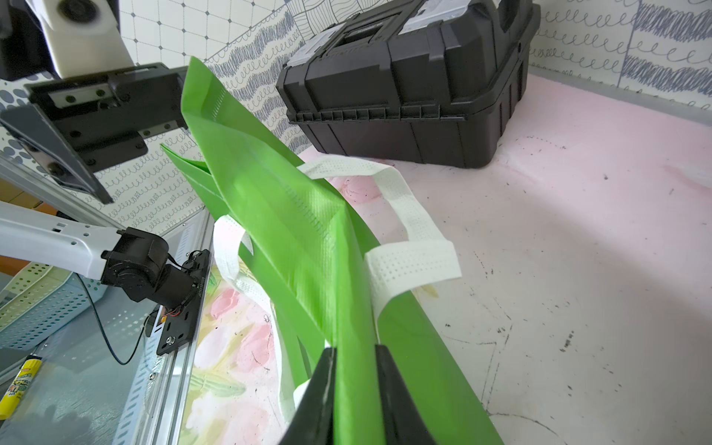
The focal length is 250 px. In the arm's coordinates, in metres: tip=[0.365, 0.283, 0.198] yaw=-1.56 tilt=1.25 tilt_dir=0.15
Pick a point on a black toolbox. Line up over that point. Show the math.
Black toolbox: pixel (404, 85)
Spot straight below the gripper: (354, 359)
Error right in the picture ≈ 0.050 m
Error up in the picture ≈ 0.307 m
Picture right, in the arm's axes = (cos(yaw), sin(yaw)) = (cos(-1.56), sin(-1.56)) = (0.011, -1.000)
Picture up, in the arm's axes = (-sin(yaw), cos(yaw)) = (1.000, 0.011)
Move = error right × picture right + error up × picture up = 0.050 × (0.011, -1.000) + 0.307 × (1.000, 0.011) = (0.308, -0.047) m
Target = tip + move = (0.365, 0.283) + (0.308, -0.047) = (0.673, 0.236) m
Length of the move = √(0.308² + (-0.047)²) = 0.312 m
Lined up before the move (within 0.02 m)? 0.312 ≥ 0.02, so no
